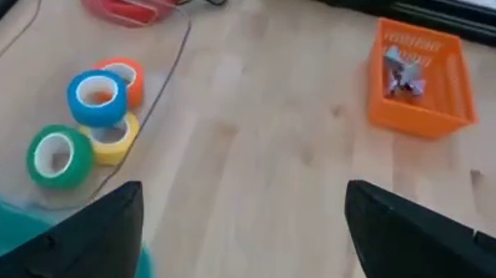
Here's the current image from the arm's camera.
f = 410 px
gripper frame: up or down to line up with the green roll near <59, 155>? Down.
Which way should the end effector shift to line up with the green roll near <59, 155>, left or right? left
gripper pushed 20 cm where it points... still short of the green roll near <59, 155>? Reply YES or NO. YES.
